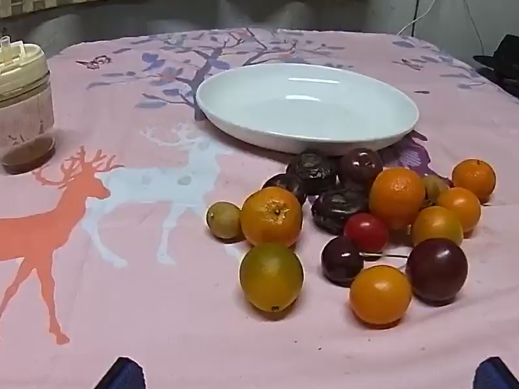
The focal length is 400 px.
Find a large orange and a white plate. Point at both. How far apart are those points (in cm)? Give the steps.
Large orange: at (271, 214), depth ≈ 26.2 cm
White plate: at (285, 108), depth ≈ 47.4 cm
Offset in the image plane ≈ 15.2 cm
Depth offset = 47.4 − 26.2 = 21.2 cm
Distance = √(offset in the image plane² + depth offset²) = √(15.2² + 21.2²) = 26.1 cm
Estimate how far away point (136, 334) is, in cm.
21.3
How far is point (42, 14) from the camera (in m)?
0.951
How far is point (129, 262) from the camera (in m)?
0.256
